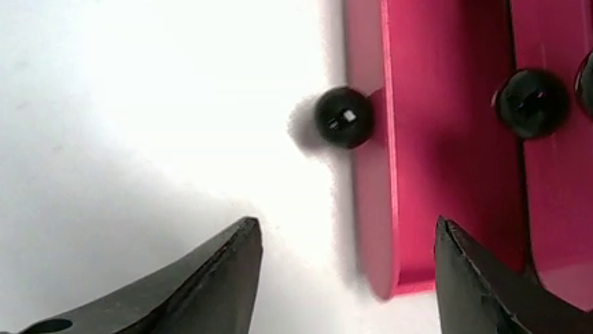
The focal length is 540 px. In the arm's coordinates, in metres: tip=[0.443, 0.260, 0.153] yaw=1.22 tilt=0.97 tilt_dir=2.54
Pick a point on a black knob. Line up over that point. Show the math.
Black knob: at (343, 117)
Going straight down, the gripper lands at: (266, 213)
Gap right in the image ≈ 0.028 m
Gap up in the image ≈ 0.045 m
Image right, in the arm's axes = (cos(yaw), sin(yaw)) = (cos(1.22), sin(1.22)) = (0.344, 0.939)
Image up, in the arm's axes = (-sin(yaw), cos(yaw)) = (-0.939, 0.344)
Move = gap right × image right + gap up × image up = 0.028 × (0.344, 0.939) + 0.045 × (-0.939, 0.344) = (-0.033, 0.042) m
Goal = tip + move = (0.443, 0.260) + (-0.033, 0.042) = (0.410, 0.302) m
Distance to move = √((-0.033)² + 0.042²) = 0.053 m
Lined up to begin with (within 0.02 m)? 0.053 ≥ 0.02, so no
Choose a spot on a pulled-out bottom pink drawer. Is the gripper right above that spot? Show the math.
Pulled-out bottom pink drawer: at (426, 107)
Going straight down, the gripper lands at: (266, 213)
Gap right in the image ≈ 0.084 m
Gap up in the image ≈ 0.058 m
Image right, in the arm's axes = (cos(yaw), sin(yaw)) = (cos(1.22), sin(1.22)) = (0.344, 0.939)
Image up, in the arm's axes = (-sin(yaw), cos(yaw)) = (-0.939, 0.344)
Move = gap right × image right + gap up × image up = 0.084 × (0.344, 0.939) + 0.058 × (-0.939, 0.344) = (-0.026, 0.099) m
Goal = tip + move = (0.443, 0.260) + (-0.026, 0.099) = (0.417, 0.359) m
Distance to move = √((-0.026)² + 0.099²) = 0.102 m
Lined up (within 0.02 m)? 0.102 ≥ 0.02, so no
